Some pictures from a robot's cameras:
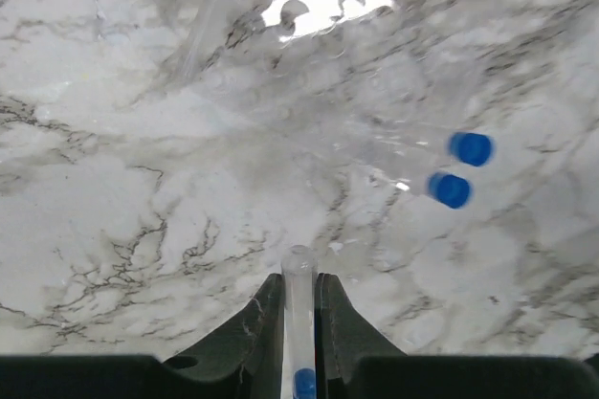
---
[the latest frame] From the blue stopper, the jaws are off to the left as seen in the photo.
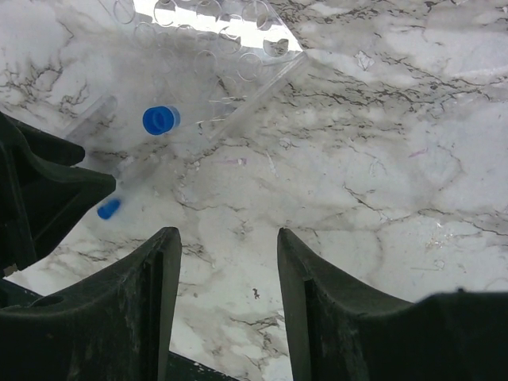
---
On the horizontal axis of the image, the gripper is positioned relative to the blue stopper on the right.
